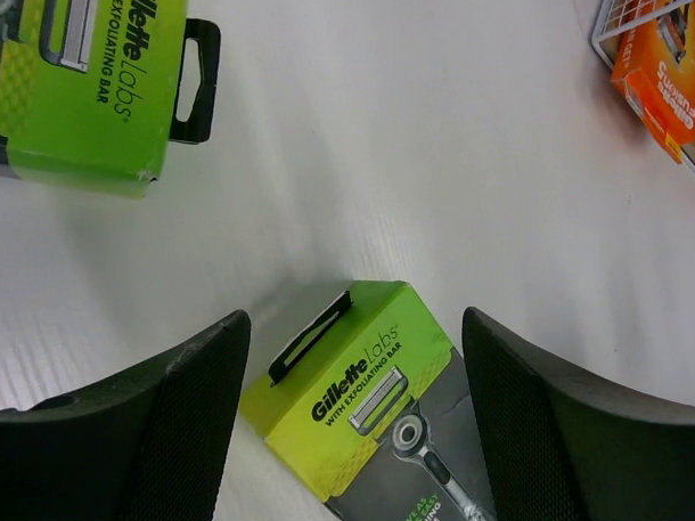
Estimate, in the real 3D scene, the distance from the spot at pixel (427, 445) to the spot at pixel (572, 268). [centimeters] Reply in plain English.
The distance of the spot at pixel (427, 445) from the spot at pixel (572, 268) is about 21.8 centimeters.
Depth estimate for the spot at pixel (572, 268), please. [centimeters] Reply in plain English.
By my estimate, the spot at pixel (572, 268) is 35.9 centimeters from the camera.
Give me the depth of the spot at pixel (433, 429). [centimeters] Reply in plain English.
The camera sees the spot at pixel (433, 429) at a depth of 22.1 centimeters.
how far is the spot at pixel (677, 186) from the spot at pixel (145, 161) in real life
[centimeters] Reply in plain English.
In the real scene, the spot at pixel (145, 161) and the spot at pixel (677, 186) are separated by 49.7 centimeters, point to point.
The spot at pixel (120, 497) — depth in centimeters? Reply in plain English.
The depth at the spot at pixel (120, 497) is 7.0 centimeters.
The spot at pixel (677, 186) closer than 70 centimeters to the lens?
Yes
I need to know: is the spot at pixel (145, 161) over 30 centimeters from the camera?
No
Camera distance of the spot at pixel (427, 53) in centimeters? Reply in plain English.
From the viewpoint of this photo, the spot at pixel (427, 53) is 29.0 centimeters away.
